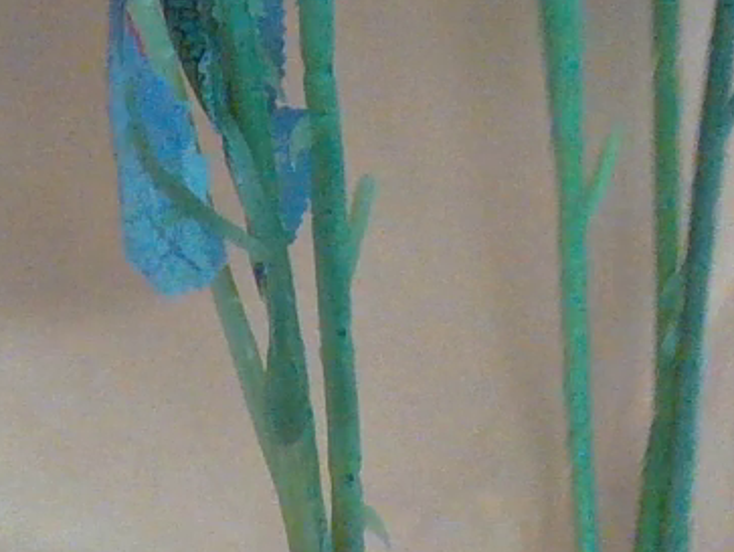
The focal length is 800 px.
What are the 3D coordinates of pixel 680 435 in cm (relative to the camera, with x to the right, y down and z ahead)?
(7.5, 3.9, 19.4)

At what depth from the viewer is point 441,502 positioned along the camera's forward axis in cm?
16.4

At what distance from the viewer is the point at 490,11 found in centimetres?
15.6

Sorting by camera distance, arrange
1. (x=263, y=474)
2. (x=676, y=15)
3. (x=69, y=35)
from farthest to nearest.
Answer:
(x=676, y=15), (x=263, y=474), (x=69, y=35)

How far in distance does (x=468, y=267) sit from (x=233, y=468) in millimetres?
60

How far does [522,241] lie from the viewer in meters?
0.166

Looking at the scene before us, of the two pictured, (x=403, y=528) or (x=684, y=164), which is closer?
(x=403, y=528)

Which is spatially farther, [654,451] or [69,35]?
[654,451]

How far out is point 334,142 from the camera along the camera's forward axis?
0.144 meters

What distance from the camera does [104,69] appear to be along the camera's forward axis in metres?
0.125

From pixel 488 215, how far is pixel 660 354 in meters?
0.060

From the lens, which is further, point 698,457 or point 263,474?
point 698,457

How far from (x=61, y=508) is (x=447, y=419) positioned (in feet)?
0.252

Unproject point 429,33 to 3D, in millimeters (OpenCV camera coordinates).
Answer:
(11, -45, 151)

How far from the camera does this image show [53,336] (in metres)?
0.125

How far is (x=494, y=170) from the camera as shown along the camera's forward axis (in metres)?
0.161

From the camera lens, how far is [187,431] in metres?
0.137

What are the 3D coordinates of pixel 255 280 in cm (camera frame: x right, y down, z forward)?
(-1.8, 0.1, 12.7)

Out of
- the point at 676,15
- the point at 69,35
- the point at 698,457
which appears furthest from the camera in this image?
the point at 698,457

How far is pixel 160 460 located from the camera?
0.135 m
